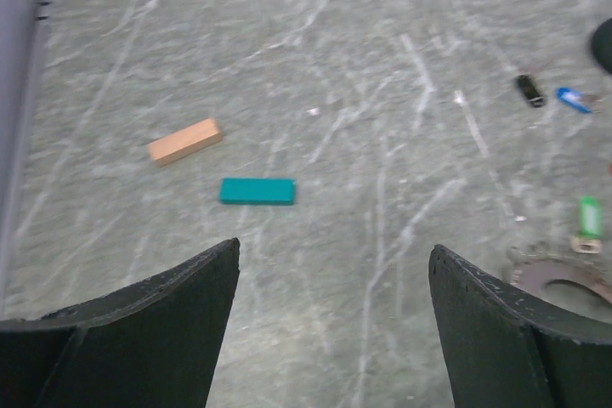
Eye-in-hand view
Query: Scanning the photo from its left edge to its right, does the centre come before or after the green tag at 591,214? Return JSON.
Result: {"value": "before"}
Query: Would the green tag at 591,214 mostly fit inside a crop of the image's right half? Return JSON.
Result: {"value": "yes"}
